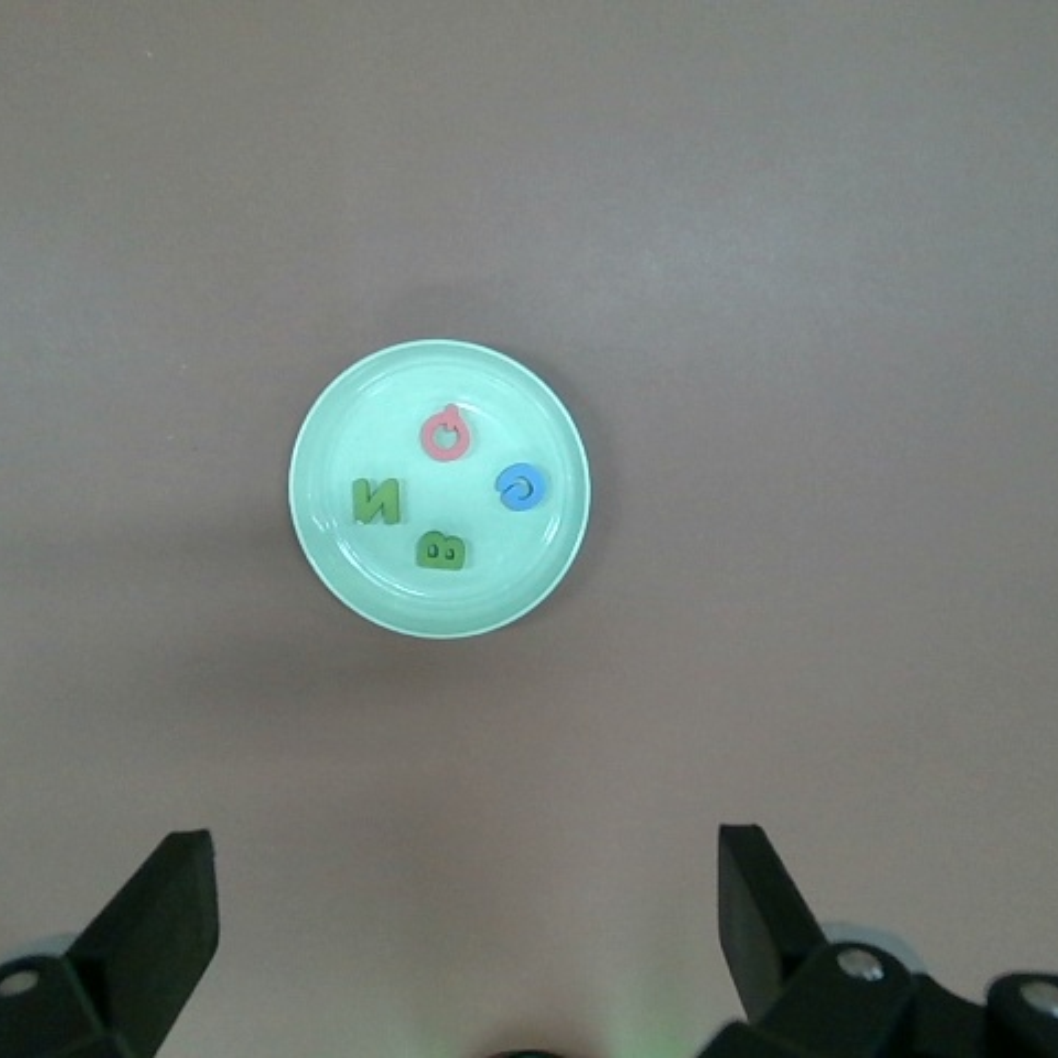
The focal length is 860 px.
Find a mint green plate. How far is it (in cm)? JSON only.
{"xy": [441, 523], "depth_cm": 58.5}
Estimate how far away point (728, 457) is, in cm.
57.8
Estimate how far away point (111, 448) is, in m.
0.58
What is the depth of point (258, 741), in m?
0.62
